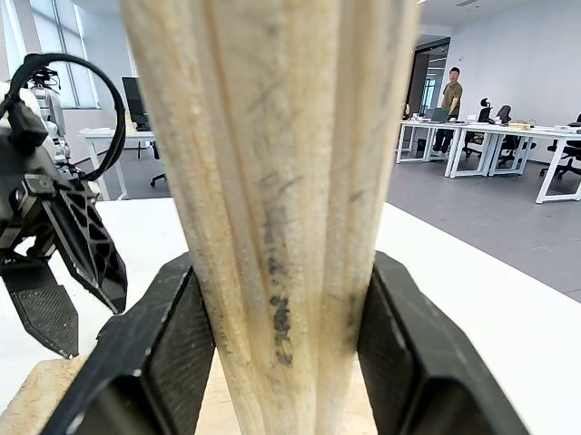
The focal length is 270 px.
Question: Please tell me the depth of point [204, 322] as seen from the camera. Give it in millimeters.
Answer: About 71 millimeters.

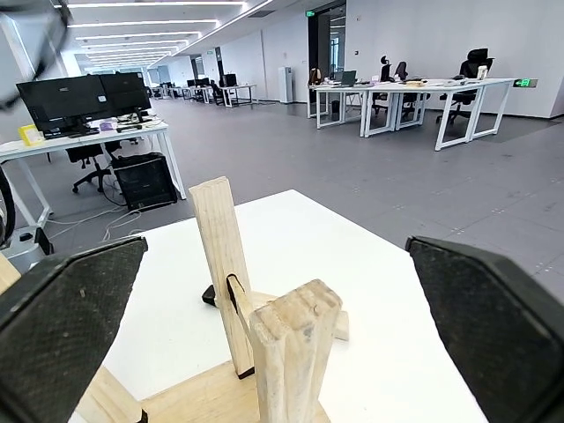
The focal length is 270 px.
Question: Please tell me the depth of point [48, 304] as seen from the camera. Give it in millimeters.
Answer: About 59 millimeters.

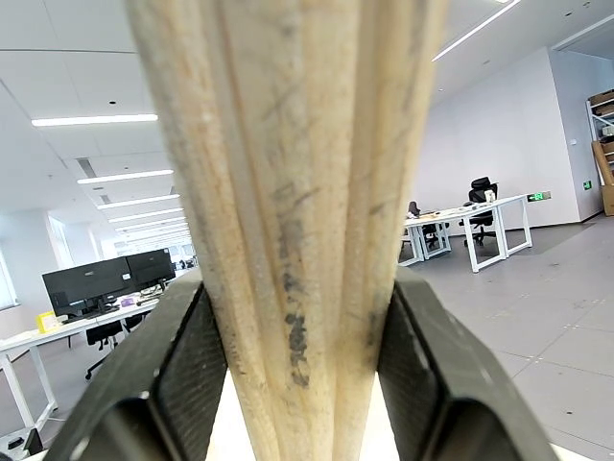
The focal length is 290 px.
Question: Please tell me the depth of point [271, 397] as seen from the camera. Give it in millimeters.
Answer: About 80 millimeters.

